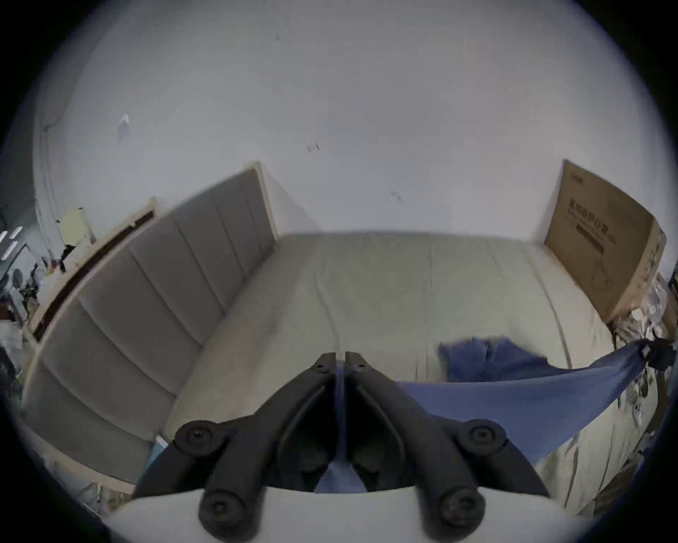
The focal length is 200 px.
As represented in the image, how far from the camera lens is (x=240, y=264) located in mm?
676

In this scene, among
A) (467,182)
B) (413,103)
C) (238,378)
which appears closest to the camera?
(238,378)

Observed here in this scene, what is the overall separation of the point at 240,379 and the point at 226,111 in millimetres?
1039

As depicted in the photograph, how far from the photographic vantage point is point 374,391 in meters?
0.073

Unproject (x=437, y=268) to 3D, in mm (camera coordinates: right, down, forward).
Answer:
(344, -14, 651)

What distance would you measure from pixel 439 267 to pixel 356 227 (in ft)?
1.386

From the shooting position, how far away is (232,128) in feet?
2.201

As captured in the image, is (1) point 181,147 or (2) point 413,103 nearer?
(2) point 413,103

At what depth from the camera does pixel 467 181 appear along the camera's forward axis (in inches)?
27.13

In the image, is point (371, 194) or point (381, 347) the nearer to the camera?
point (381, 347)

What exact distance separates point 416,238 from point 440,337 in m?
0.504

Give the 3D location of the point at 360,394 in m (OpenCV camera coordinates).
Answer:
(0.009, 0.053, 0.076)

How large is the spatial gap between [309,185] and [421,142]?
1.658 feet

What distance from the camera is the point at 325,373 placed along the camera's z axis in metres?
0.089

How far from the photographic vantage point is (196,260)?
1.553ft

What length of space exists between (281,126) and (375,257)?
0.667 meters

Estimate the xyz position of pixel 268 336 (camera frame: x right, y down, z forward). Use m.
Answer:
(-0.190, 0.173, 0.504)

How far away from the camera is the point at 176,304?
1.315ft

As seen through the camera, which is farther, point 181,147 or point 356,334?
point 181,147

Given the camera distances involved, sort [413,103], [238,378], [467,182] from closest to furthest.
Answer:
[238,378]
[413,103]
[467,182]

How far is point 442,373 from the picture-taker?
0.369 meters

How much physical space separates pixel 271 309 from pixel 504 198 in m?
1.075

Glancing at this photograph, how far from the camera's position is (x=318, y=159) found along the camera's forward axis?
2.449 ft
